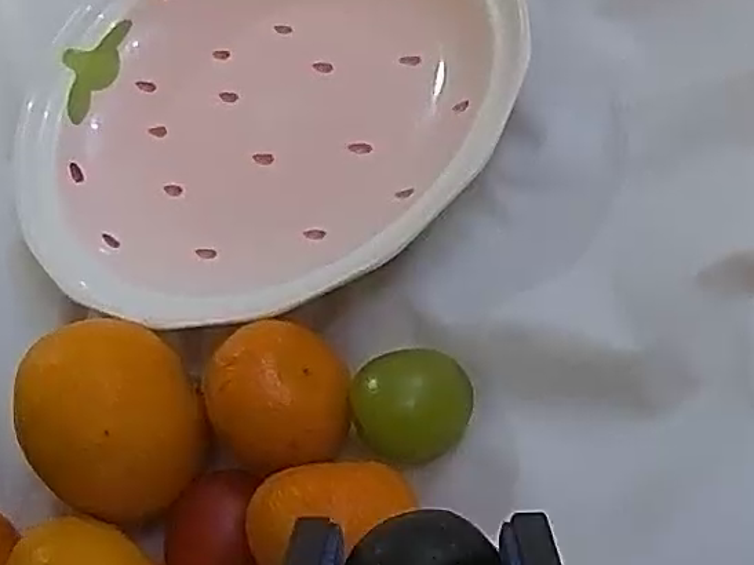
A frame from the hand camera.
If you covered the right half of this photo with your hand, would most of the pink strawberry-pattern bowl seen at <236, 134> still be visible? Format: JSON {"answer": "yes"}
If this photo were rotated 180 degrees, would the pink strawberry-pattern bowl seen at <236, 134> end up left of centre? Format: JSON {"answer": "no"}
